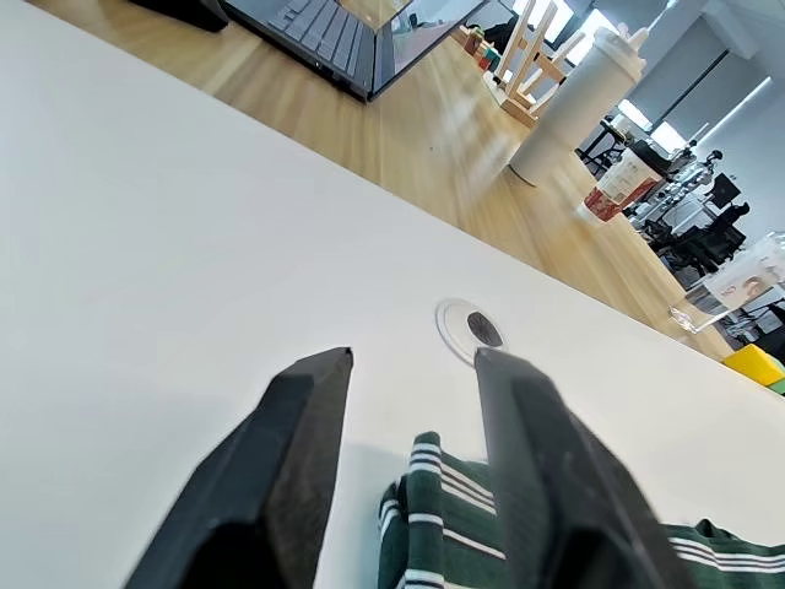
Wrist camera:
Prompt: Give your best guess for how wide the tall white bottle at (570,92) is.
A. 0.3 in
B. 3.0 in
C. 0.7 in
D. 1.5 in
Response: B

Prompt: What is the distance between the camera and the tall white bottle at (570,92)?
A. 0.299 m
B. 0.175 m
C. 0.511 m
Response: C

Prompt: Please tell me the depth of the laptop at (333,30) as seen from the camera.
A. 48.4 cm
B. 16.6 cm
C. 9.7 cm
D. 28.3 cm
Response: A

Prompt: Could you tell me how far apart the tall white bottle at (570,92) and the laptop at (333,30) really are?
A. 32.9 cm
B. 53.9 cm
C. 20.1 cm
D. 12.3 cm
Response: A

